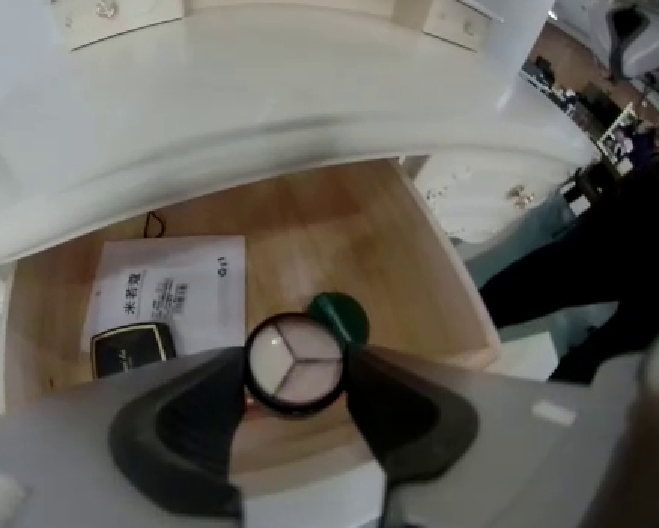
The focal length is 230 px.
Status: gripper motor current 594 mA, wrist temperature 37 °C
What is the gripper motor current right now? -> The gripper motor current is 594 mA.
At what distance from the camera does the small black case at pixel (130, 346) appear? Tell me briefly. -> Its depth is about 13.2 cm.
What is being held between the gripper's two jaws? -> A round three-section makeup palette
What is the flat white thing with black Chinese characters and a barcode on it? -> A printed paper or flat package
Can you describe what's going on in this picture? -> A gripper is holding a small round palette with three pale sections over an open wooden drawer in a white piece of furniture. Inside the drawer are a white printed item, a black case with gold trim and a green rounded object. Someone in dark clothing is off to the right, with a cluttered room behind.
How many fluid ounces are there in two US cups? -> There are 16 US fluid ounces in two US cups.
